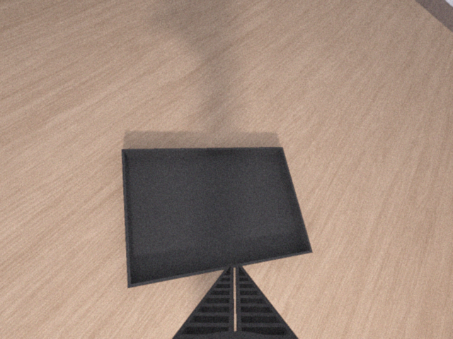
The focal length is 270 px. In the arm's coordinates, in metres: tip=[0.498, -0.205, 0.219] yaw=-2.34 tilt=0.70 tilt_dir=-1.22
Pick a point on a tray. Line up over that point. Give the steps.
Tray: pixel (207, 210)
Going straight down, the gripper lands at: (183, 277)
Gap right in the picture ≈ 0.027 m
Gap up in the picture ≈ 0.089 m
Picture right, in the arm's axes = (cos(yaw), sin(yaw)) = (cos(-2.34), sin(-2.34)) = (-0.696, -0.718)
Picture up, in the arm's axes = (-sin(yaw), cos(yaw)) = (0.718, -0.696)
Move = gap right × picture right + gap up × picture up = 0.027 × (-0.696, -0.718) + 0.089 × (0.718, -0.696) = (0.045, -0.081) m
Goal = tip + move = (0.498, -0.205) + (0.045, -0.081) = (0.543, -0.286) m
Length of the move = √(0.045² + (-0.081)²) = 0.093 m
Lined up to begin with (within 0.02 m)? 0.093 ≥ 0.02, so no
